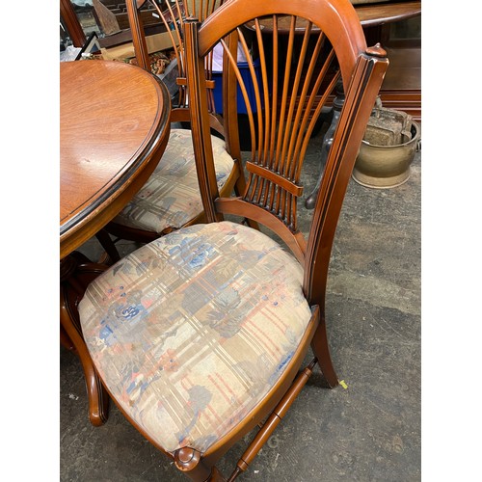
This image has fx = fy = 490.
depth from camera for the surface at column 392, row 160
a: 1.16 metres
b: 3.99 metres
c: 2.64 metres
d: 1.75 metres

d

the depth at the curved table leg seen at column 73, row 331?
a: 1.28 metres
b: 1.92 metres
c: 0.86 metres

a

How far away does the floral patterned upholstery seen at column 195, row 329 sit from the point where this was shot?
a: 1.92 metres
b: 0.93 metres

b

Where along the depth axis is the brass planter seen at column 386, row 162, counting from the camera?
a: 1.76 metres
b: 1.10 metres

a

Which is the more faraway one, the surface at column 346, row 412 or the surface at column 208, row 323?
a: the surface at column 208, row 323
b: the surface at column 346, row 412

b

